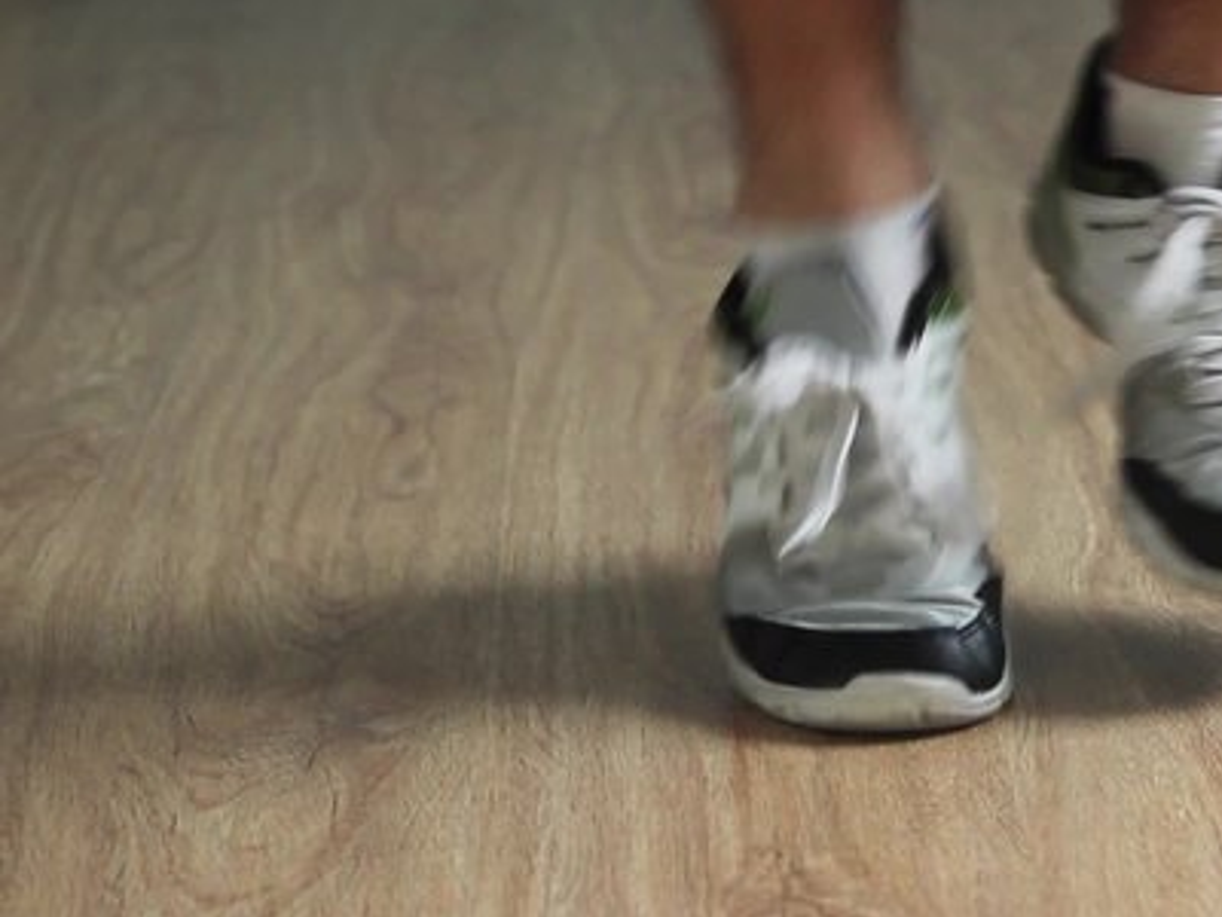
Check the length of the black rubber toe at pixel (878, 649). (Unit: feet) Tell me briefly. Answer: Somewhere around 0.3 feet.
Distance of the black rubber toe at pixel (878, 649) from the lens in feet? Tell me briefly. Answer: Close to 4.8 feet.
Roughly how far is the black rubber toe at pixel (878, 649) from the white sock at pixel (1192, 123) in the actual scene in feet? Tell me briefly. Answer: Roughly 0.8 feet in a straight line.
